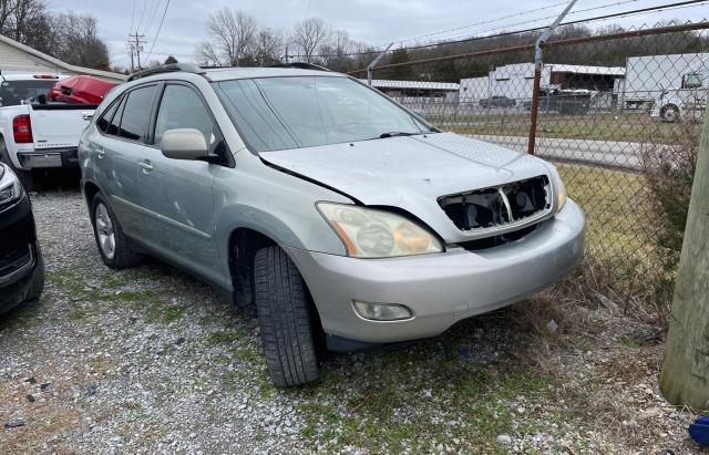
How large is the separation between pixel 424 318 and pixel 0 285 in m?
2.76

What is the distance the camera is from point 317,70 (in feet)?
13.6

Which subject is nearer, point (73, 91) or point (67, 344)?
point (67, 344)

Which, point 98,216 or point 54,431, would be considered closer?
point 54,431

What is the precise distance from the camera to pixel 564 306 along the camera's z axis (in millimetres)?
3527

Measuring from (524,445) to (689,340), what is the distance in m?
0.89

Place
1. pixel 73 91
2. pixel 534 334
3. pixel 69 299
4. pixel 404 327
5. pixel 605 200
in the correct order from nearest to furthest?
pixel 404 327 < pixel 534 334 < pixel 69 299 < pixel 605 200 < pixel 73 91

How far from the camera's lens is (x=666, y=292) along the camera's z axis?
3.34m

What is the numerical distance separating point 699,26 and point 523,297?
233 centimetres

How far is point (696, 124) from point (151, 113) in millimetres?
3606

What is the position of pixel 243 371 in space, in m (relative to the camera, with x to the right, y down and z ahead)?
(-0.64, 0.83, 3.07)

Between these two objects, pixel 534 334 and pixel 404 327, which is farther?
pixel 534 334

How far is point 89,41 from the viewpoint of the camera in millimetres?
64938

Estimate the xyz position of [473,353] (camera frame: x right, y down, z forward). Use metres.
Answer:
(0.69, 0.74, 3.09)

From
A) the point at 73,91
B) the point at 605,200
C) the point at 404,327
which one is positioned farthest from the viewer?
the point at 73,91

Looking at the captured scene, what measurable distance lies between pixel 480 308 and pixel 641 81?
2892 millimetres

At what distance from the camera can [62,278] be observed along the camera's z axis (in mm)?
4656

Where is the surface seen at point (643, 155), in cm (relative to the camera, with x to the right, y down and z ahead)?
(179, -45, 329)

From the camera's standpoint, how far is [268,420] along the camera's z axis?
2.64 m

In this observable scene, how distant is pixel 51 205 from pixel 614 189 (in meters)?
7.73

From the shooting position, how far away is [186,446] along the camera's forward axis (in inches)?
97.9

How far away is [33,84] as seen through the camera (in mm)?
10477

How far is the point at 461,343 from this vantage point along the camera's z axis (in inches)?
125
